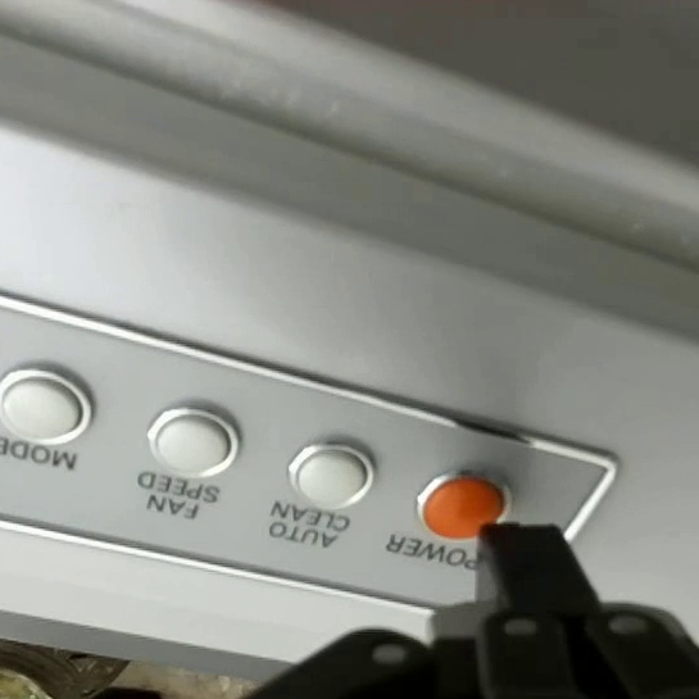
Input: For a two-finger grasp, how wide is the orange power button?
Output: 0.017 metres
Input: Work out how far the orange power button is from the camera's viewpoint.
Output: 0.176 metres
